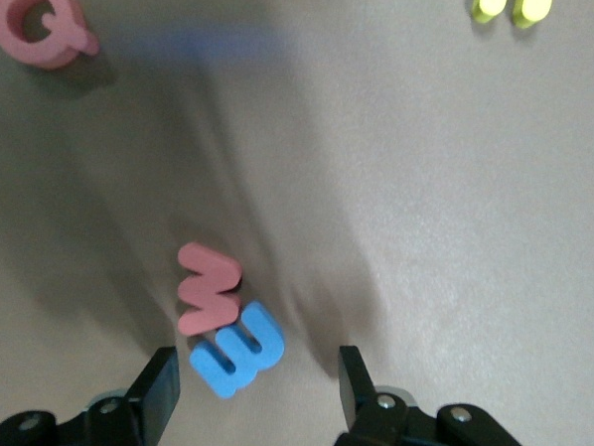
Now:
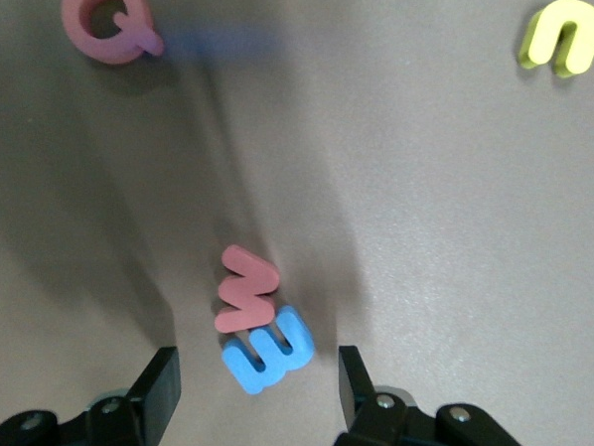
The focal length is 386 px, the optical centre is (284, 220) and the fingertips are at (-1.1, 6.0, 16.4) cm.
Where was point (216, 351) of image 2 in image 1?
[186, 354]
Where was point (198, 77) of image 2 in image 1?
[140, 72]
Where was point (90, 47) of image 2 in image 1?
[22, 52]
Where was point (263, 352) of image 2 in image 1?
[231, 352]
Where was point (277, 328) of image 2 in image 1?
[243, 326]
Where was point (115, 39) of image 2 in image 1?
[46, 41]
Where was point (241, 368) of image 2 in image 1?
[211, 370]
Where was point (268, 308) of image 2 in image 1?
[231, 306]
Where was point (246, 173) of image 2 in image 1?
[207, 170]
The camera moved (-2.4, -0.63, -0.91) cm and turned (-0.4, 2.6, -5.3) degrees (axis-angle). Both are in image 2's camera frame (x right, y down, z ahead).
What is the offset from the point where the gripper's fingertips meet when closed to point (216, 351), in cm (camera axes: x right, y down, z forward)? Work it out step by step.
Same point in image 1: (186, 354)
Lens distortion: small
Without the rotation = (186, 354) rotated by (0.4, -2.6, 5.3) degrees = (155, 342)
Parallax in x = 155 - 216 = -61 px
Pixels from centre = 155 - 284 = -129 px
Depth = (focal length · move right - pixels from centre · move ahead) / parallax = (386 · (-2.4) - (-129) · (-0.91)) / (-61) = (-926.4 - 117.39) / (-61) = -1043.79 / (-61) = 17.1 cm
Right of the camera = (x - centre x) · depth / focal length = (216 - 284) · 17.1 / 386 = -3.0 cm
Down from the camera = (y - centre y) · depth / focal length = (351 - 220) · 17.1 / 386 = 5.8 cm
From the fingertips = (right, down, depth) - fingertips = (-3.0, 5.8, 17.1) - (-1.1, 6.0, 16.4) = (-1.9, -0.2, 0.7) cm
Between the fingers? maybe
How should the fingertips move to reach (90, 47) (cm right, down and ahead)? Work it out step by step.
Same point in image 1: (22, 52)
Lens distortion: small
Without the rotation = (22, 52) rotated by (0.4, -2.6, 5.3) degrees = (12, 18)
Parallax in x = 12 - 90 = -78 px
Pixels from centre = 12 - 284 = -272 px
Depth = (focal length · move right - pixels from centre · move ahead) / parallax = (386 · (-2.4) - (-272) · (-0.91)) / (-78) = (-926.4 - 247.52) / (-78) = -1173.92 / (-78) = 15.1 cm
Right of the camera = (x - centre x) · depth / focal length = (90 - 284) · 15.1 / 386 = -7.6 cm
Down from the camera = (y - centre y) · depth / focal length = (47 - 220) · 15.1 / 386 = -6.8 cm
From the fingertips = (right, down, depth) - fingertips = (-7.6, -6.8, 15.1) - (-1.1, 6.0, 16.4) = (-6.5, -12.8, -1.3) cm
Between the fingers? no
